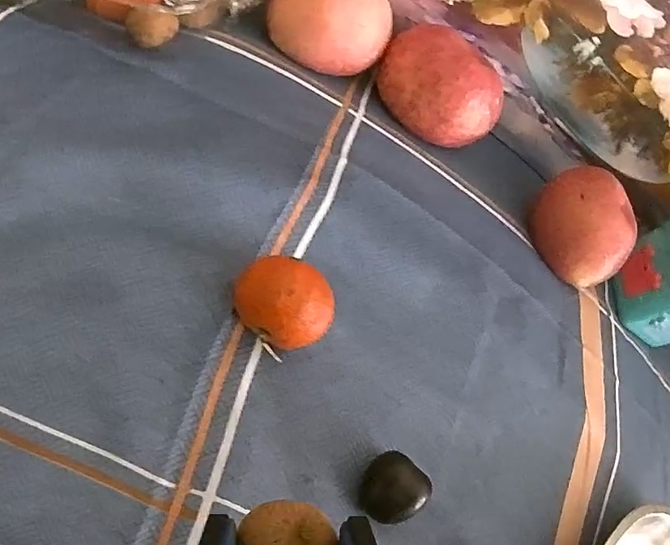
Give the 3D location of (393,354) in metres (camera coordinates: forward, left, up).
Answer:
(0.222, -0.027, -0.037)

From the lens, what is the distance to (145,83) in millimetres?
223

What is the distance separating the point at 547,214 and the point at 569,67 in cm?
11.6

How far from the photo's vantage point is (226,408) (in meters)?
0.175

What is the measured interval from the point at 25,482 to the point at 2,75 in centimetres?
18.8

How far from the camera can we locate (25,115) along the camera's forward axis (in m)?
0.185

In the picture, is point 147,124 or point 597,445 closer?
point 147,124

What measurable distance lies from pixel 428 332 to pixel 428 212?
0.071 meters

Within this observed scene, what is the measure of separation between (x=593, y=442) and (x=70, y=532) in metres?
0.287

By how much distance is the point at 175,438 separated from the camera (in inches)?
6.31

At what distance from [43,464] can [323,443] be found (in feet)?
0.350

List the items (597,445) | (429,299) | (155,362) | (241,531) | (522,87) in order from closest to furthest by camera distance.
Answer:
(241,531) < (155,362) < (429,299) < (597,445) < (522,87)

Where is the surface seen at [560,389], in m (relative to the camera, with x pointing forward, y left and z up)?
(0.270, -0.135, -0.062)

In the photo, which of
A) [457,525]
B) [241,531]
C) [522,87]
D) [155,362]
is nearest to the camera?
[241,531]

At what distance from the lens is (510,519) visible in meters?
0.219

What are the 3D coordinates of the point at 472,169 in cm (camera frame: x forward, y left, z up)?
(32.3, -9.2, 7.2)

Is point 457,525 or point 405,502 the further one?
point 457,525

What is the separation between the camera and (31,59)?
0.200 meters

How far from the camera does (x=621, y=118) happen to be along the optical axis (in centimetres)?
32.5

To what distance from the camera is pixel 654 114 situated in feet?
1.026

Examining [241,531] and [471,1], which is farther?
[471,1]

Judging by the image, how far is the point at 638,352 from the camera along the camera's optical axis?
358mm

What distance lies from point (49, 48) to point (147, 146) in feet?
0.283
